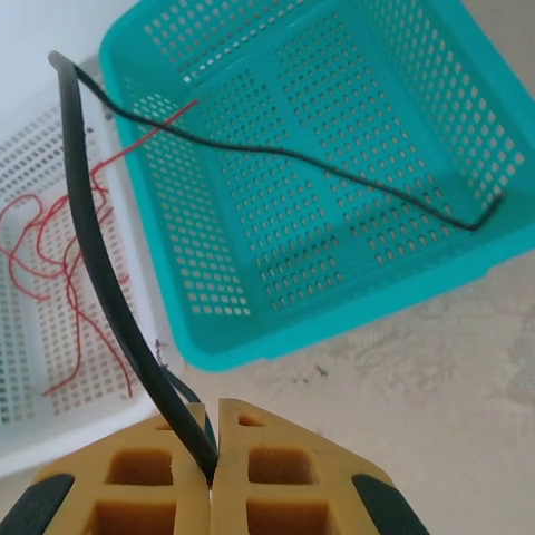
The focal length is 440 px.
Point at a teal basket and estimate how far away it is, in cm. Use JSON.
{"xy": [279, 255], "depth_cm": 40.5}
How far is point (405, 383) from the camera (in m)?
0.34
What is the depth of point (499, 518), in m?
0.30
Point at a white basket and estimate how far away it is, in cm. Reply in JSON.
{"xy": [5, 344], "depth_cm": 50.0}
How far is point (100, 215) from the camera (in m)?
0.51
